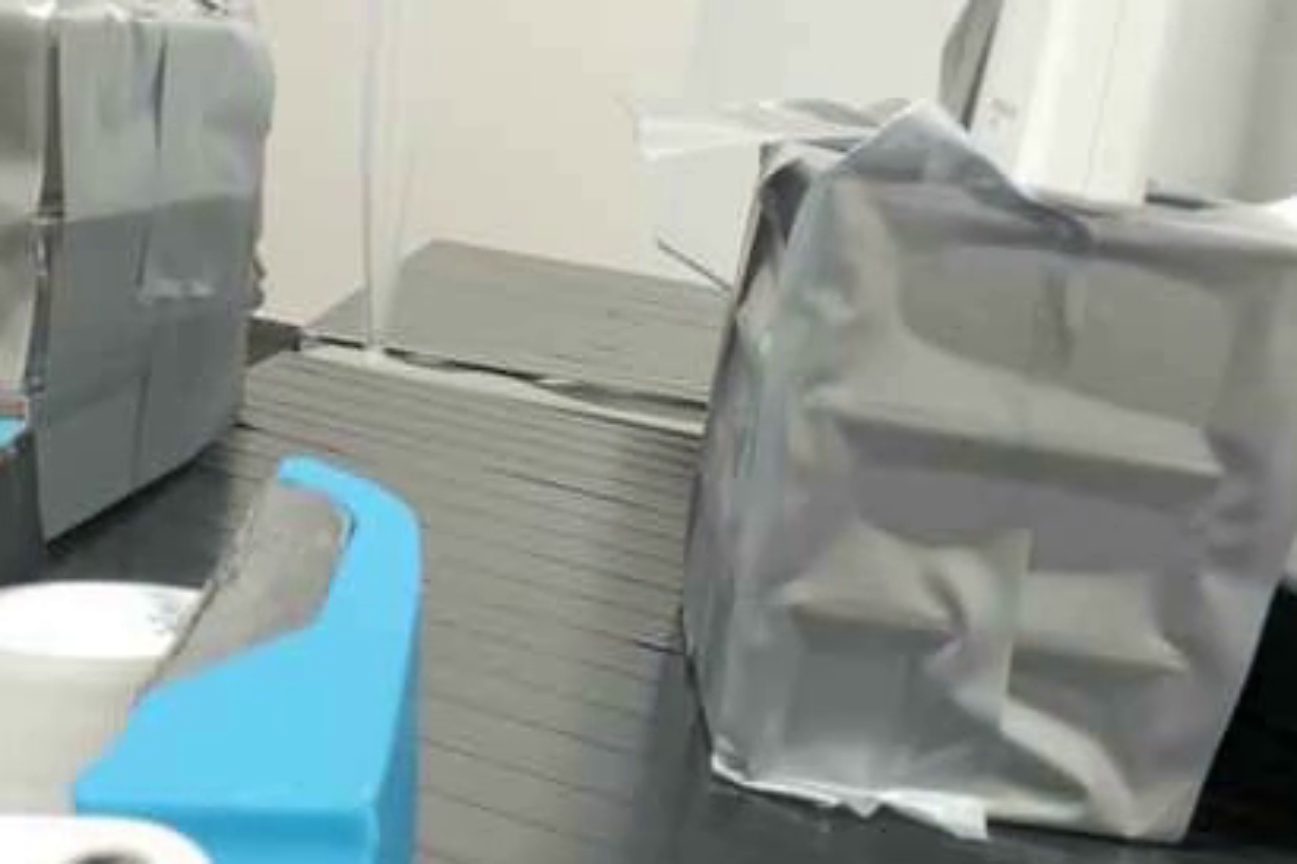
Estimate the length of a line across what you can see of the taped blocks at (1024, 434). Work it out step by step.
Physical size ≈ 11.2 cm
Endpoints: (943, 827), (1074, 198)
Apparent size = √((1074 - 943)² + (827 - 198)²) = 642 px
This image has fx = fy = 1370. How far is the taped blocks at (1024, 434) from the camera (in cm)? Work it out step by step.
Distance from the camera = focal length · physical size / apparent size = 1370 · 11.2 / 642 = 23.9 cm
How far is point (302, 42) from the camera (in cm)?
107.6
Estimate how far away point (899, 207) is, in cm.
22.3
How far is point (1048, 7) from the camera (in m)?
0.222
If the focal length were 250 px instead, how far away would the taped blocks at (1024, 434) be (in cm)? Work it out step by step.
Distance from the camera = focal length · physical size / apparent size = 250 · 11.2 / 642 = 4.4 cm
